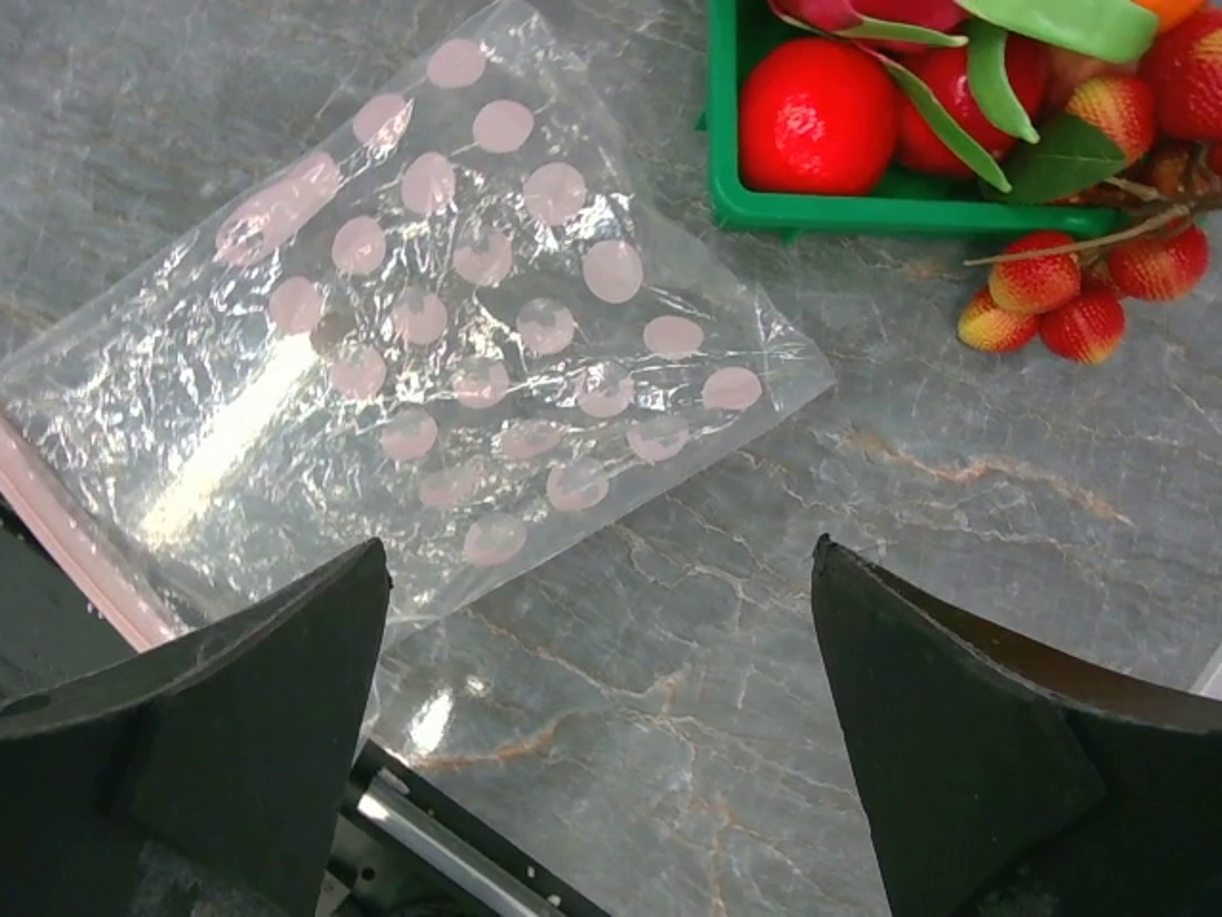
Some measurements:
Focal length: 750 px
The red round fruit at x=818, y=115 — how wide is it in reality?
The real width of the red round fruit at x=818, y=115 is roughly 7.0 cm.

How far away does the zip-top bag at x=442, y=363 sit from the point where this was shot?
The camera sees the zip-top bag at x=442, y=363 at a depth of 33.7 cm.

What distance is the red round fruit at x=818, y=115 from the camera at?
The camera depth at the red round fruit at x=818, y=115 is 32.4 cm.

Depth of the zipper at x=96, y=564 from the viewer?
The distance between the lens and the zipper at x=96, y=564 is 33.6 cm.

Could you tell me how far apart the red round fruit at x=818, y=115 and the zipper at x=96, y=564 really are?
The segment joining the red round fruit at x=818, y=115 and the zipper at x=96, y=564 has a length of 38.0 cm.

